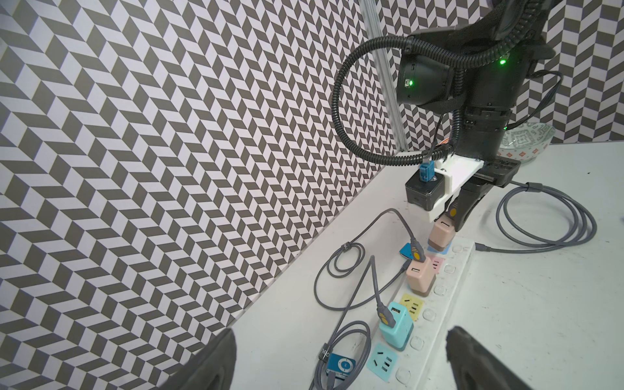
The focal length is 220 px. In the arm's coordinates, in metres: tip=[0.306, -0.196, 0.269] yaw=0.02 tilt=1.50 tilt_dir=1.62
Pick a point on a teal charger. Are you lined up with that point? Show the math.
Teal charger: at (396, 329)
Going straight down, the gripper lands: below the image
Error right in the image ≈ 0.002 m
Error up in the image ≈ 0.114 m
Image right, in the arm's axes = (cos(yaw), sin(yaw)) = (cos(0.02), sin(0.02)) = (1.000, 0.020)
Image up, in the arm's axes = (-sin(yaw), cos(yaw)) = (-0.020, 1.000)
Move = error right × image right + error up × image up = 0.002 × (1.000, 0.020) + 0.114 × (-0.020, 1.000) = (0.000, 0.114) m
Target = tip + move = (0.306, -0.196) + (0.000, 0.114) = (0.306, -0.082) m
Distance to move = √(0.000² + 0.114²) = 0.114 m
Lined up (within 0.02 m)? 0.114 ≥ 0.02, so no
